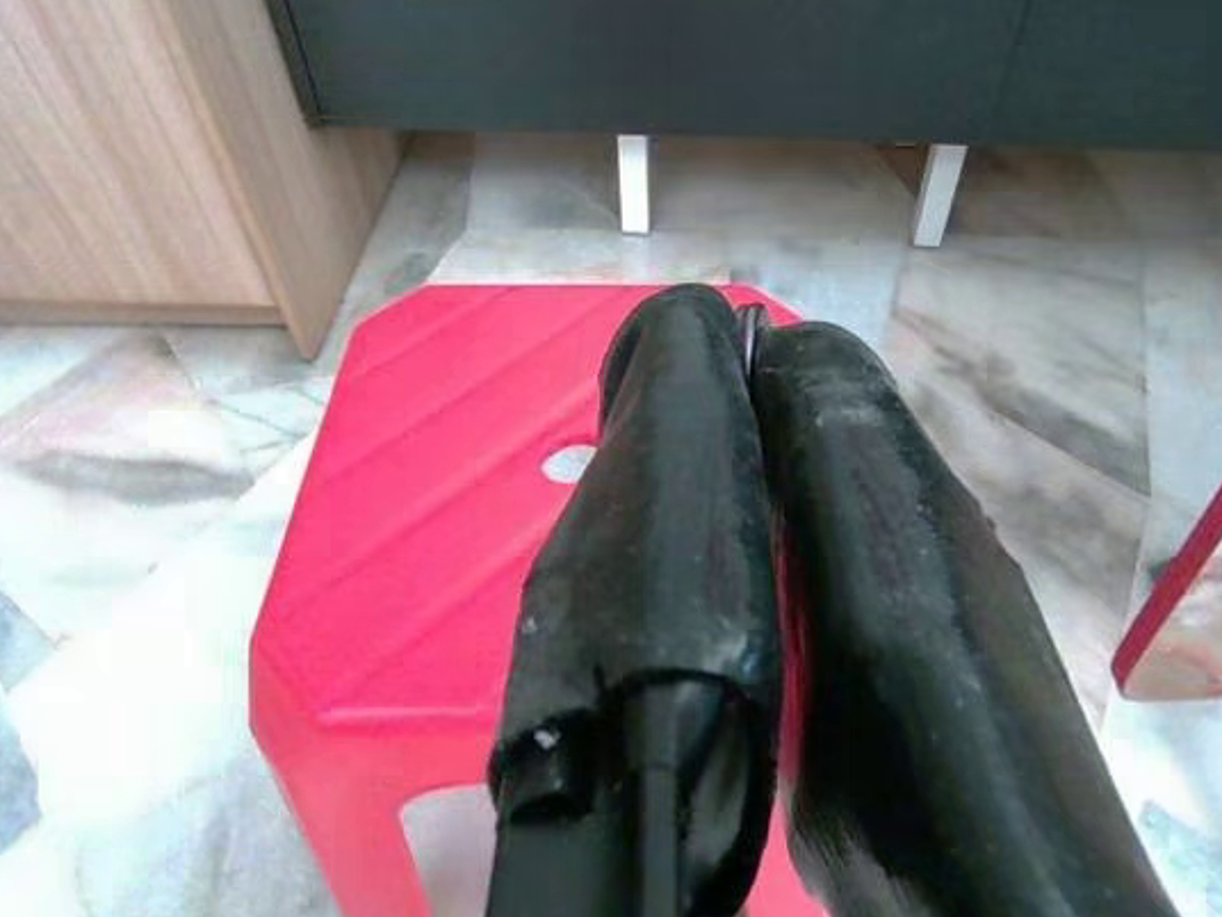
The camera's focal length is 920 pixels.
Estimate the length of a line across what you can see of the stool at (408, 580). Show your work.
Physical size ≈ 29.6 cm
Endpoints: (312, 847), (514, 289)
Size in pixels = √((514 − 312)² + (847 − 289)²) = 593 px
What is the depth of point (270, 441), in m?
1.009
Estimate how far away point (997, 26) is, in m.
0.944
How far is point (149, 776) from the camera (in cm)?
76.3
